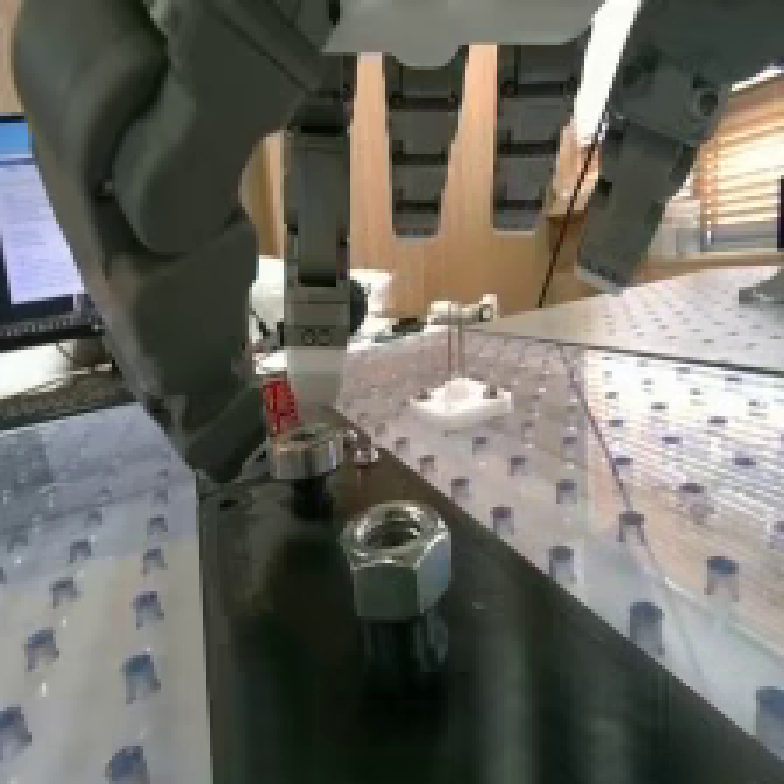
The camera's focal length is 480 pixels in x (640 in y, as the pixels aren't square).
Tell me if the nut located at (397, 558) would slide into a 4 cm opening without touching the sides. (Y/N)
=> Y
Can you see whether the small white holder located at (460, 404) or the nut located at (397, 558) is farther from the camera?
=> the small white holder
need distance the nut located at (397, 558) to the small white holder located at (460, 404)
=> 14.7 cm
